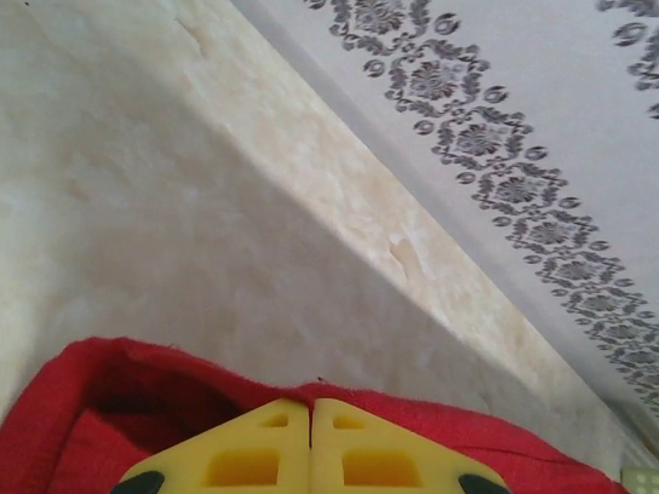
Operator: What's the depth to the spot at (18,443)?
A. 0.171 metres
B. 0.092 metres
C. 0.317 metres
Robot: A
Operator: How far is the spot at (387,484) away from the spot at (350,345)?
A. 0.243 metres
B. 0.499 metres
Robot: A
Operator: How far back from the spot at (246,368) is the spot at (350,345) along the optical axis?
A. 0.085 metres
B. 0.060 metres
C. 0.029 metres
D. 0.042 metres
Robot: B
Operator: How far back from the lens is the spot at (452,57)?
A. 0.302 metres
B. 0.581 metres
Robot: A
Operator: If you measured straight from the spot at (534,130) to the spot at (246,368) with a ruler, what would you get?
A. 0.247 metres
B. 0.557 metres
C. 0.164 metres
D. 0.371 metres
Robot: A
Operator: What depth would a depth sensor at the camera report for the spot at (357,161)?
A. 0.359 metres
B. 0.182 metres
C. 0.707 metres
D. 1.393 metres
Robot: A
